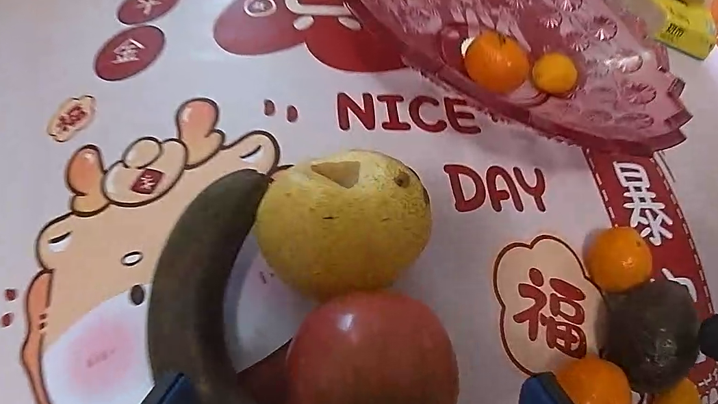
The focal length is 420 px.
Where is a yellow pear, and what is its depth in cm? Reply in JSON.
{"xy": [341, 222], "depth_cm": 15.0}
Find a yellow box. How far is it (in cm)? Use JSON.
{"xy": [649, 5], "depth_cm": 36.0}
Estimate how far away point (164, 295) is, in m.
0.158
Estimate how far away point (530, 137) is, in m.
0.261
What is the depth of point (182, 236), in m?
0.164
